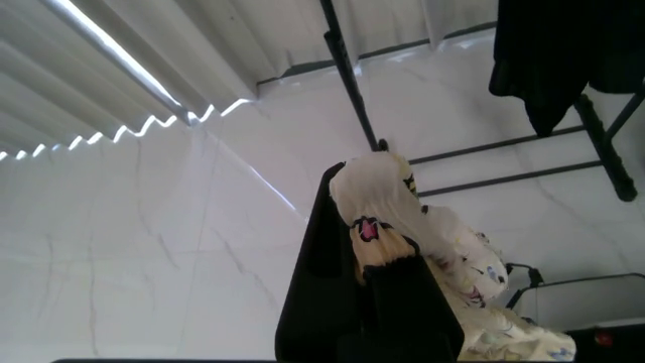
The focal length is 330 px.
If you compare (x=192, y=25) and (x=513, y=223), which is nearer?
(x=513, y=223)

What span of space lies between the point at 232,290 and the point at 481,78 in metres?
1.331

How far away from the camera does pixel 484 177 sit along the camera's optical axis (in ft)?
3.827

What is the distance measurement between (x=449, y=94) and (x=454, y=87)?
4.0cm

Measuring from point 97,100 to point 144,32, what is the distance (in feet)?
2.072

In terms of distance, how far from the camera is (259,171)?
151.1 centimetres

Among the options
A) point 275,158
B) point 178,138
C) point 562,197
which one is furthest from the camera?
point 178,138

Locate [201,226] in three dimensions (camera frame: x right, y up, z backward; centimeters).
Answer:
(-54.4, -19.9, -148.1)

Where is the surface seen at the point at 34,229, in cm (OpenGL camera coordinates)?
(-163.5, -26.7, -184.4)

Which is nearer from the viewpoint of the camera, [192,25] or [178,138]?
[192,25]

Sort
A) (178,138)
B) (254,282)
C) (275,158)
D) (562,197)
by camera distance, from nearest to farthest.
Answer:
(562,197) → (254,282) → (275,158) → (178,138)

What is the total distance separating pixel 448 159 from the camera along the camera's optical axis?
48.82 inches

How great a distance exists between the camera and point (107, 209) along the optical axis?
1.720 metres

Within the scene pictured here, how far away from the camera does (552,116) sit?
2.564ft

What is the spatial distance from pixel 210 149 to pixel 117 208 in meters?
0.585

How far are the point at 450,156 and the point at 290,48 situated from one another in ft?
3.028

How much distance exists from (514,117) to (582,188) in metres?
0.337

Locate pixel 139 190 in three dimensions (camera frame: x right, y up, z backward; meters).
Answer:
(-0.951, -0.039, -1.704)

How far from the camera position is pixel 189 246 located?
1451 millimetres

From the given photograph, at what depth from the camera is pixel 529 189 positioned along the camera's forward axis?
1.103m

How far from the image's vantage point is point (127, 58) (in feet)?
4.654

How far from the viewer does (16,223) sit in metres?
1.918

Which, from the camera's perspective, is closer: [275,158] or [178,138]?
[275,158]
